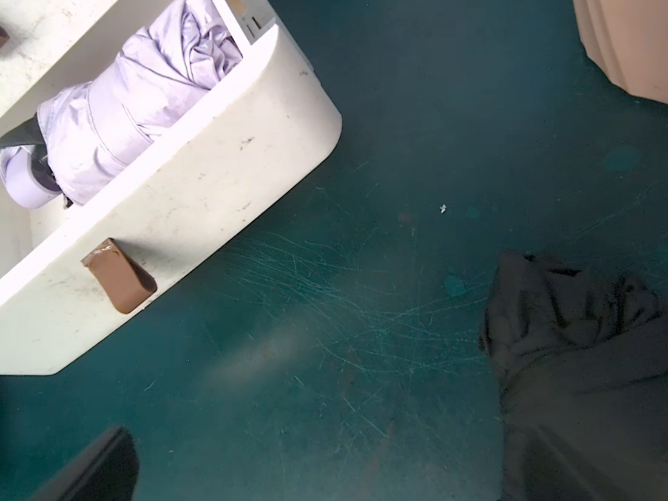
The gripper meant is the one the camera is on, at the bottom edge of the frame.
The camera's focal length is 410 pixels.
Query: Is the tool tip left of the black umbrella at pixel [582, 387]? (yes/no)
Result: yes
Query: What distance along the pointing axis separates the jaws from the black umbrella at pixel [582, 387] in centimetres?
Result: 6.8 centimeters
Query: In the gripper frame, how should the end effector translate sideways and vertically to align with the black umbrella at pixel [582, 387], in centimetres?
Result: right 11.3 centimeters and down 4.7 centimeters
